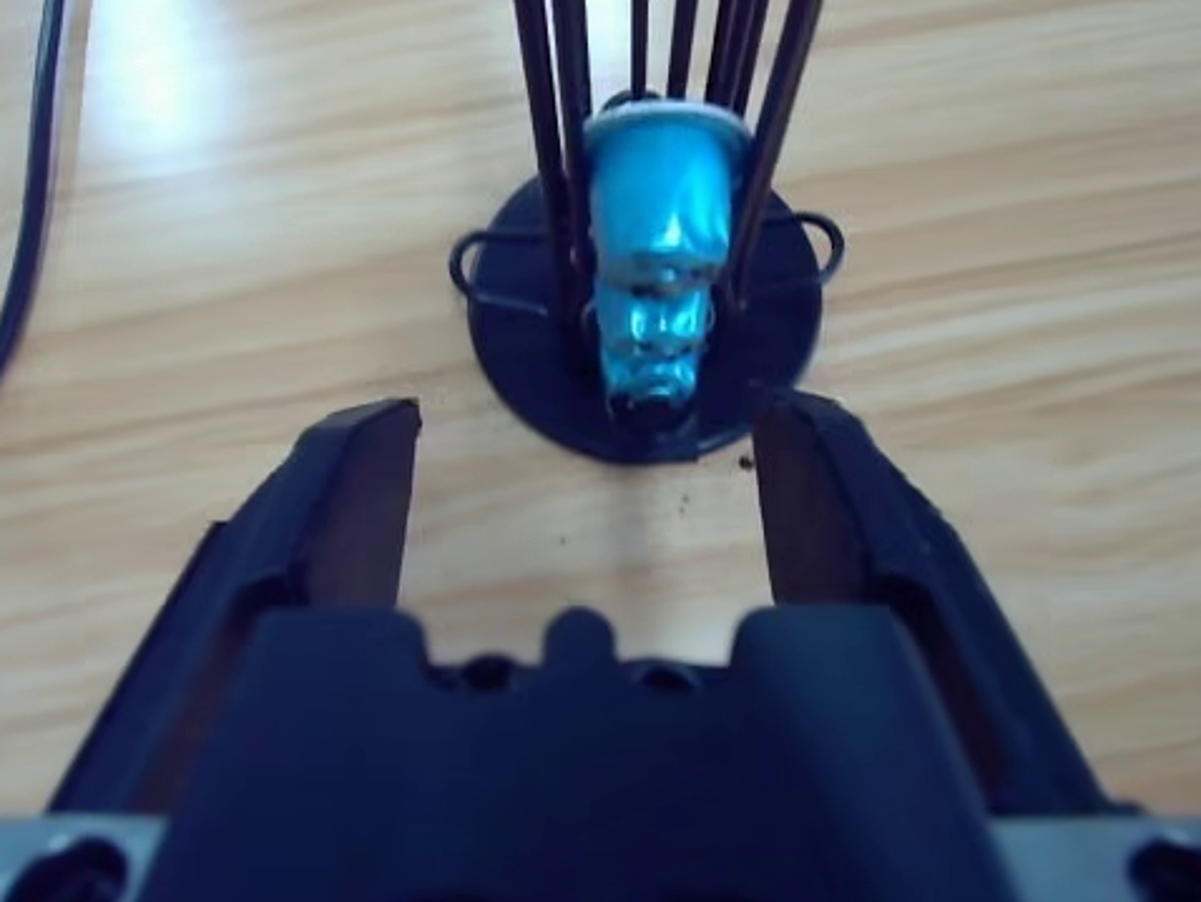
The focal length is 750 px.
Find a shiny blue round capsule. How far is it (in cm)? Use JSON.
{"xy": [659, 255], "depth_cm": 13.4}
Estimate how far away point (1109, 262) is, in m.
0.239
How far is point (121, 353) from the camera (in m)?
0.243
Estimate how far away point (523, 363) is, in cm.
22.9
